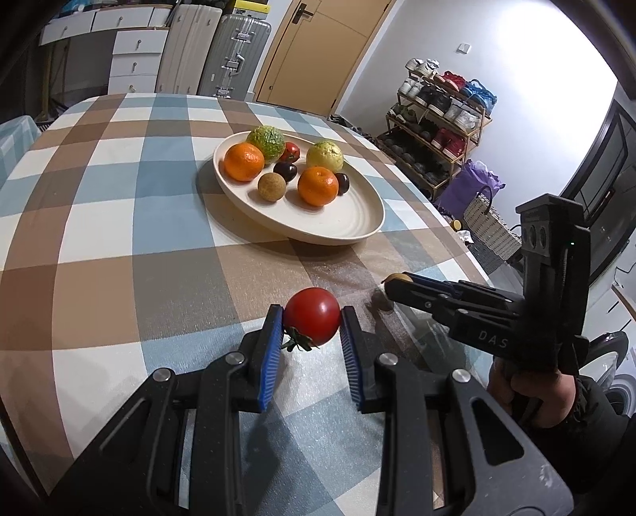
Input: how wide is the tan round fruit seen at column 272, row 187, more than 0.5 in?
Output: yes
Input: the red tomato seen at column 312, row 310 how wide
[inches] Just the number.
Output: 1.1
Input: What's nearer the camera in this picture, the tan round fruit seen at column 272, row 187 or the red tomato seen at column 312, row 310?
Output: red tomato
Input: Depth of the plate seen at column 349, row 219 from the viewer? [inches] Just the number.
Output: 10.8
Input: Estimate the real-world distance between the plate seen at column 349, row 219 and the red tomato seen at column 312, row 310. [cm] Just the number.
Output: 17.7
